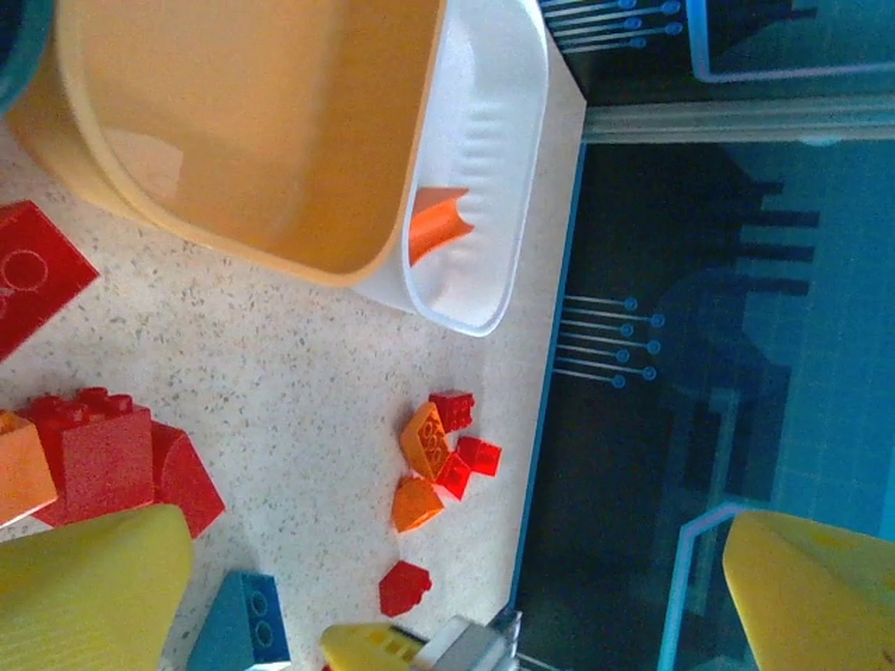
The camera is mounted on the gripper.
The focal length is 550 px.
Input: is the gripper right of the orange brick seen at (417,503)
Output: yes
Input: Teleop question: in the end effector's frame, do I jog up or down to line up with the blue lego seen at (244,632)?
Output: down
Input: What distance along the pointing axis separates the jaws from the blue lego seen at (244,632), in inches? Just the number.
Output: 4.2
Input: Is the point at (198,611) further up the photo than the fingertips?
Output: no
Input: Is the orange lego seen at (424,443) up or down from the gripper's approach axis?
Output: down
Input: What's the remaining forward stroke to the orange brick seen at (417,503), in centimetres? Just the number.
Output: 25.7
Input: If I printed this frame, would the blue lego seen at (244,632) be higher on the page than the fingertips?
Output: no
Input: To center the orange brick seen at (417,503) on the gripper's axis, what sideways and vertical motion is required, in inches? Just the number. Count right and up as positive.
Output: [-1.2, -9.6]
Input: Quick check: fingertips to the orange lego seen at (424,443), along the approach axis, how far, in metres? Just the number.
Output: 0.277
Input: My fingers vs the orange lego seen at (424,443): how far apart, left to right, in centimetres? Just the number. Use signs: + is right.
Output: -2.5
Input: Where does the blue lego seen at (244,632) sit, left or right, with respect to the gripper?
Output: left
